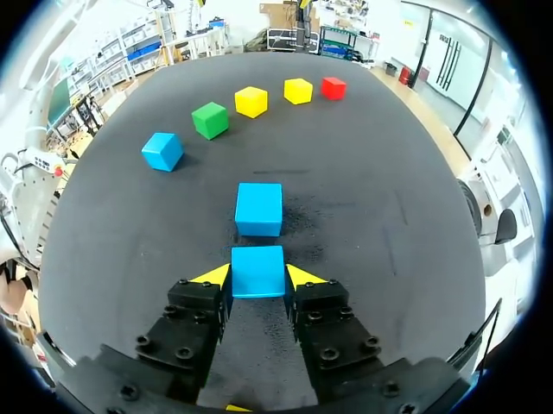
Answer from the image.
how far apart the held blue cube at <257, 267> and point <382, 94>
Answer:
16.9in
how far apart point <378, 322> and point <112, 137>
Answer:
16.9in
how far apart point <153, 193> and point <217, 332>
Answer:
5.9in
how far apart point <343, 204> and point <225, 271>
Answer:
4.6in
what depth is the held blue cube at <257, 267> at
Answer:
3.9in
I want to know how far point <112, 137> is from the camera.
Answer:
8.8in
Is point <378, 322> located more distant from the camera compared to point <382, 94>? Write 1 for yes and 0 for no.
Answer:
0
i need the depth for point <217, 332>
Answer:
2.4in
